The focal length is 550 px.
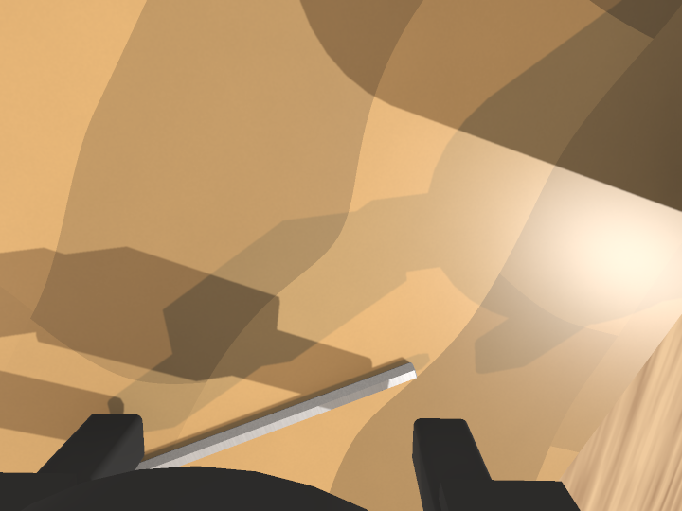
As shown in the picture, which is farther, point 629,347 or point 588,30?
point 629,347

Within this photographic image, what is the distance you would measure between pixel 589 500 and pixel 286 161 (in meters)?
0.16

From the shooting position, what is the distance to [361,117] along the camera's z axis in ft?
0.45

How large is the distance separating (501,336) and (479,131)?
0.200 ft

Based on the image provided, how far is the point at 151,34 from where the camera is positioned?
121mm

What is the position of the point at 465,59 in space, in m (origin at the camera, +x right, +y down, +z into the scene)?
(0.031, -0.048, 0.136)

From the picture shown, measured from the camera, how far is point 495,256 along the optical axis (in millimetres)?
154

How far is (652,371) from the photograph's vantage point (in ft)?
0.59

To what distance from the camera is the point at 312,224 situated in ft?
0.46

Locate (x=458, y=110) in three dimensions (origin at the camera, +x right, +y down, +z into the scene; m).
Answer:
(0.030, -0.037, 0.140)

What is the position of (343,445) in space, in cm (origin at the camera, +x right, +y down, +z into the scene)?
(0.1, 5.6, 16.4)

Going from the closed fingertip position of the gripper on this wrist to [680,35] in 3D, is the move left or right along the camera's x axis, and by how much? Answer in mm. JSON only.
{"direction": "right", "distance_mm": 105}

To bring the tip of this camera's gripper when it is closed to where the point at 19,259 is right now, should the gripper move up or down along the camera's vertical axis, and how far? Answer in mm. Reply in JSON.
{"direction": "up", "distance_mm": 46}

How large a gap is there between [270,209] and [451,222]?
49 millimetres

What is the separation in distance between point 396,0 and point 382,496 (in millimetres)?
142

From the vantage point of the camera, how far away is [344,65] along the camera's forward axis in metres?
0.13

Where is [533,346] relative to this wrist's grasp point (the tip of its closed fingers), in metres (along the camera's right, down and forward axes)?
(0.074, -0.020, 0.022)

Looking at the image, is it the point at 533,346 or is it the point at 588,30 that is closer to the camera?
the point at 588,30

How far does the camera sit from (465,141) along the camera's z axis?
14.3 centimetres

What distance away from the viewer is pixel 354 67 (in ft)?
0.43

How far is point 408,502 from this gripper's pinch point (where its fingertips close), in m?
0.06

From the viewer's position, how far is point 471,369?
16.4 centimetres

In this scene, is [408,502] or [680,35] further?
[408,502]

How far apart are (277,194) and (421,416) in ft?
0.27

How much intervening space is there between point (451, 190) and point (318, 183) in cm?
3.6
